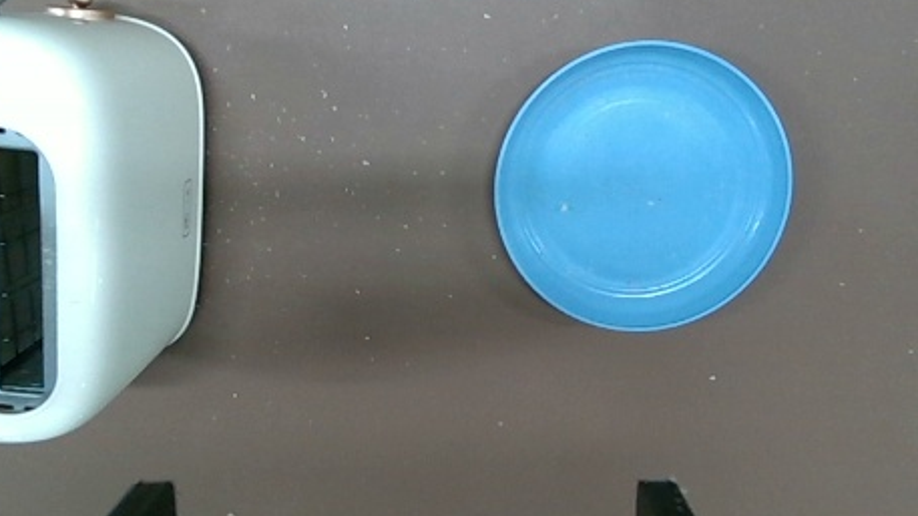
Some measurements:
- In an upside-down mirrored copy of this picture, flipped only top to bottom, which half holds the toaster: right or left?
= left
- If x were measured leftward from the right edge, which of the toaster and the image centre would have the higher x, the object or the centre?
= the object
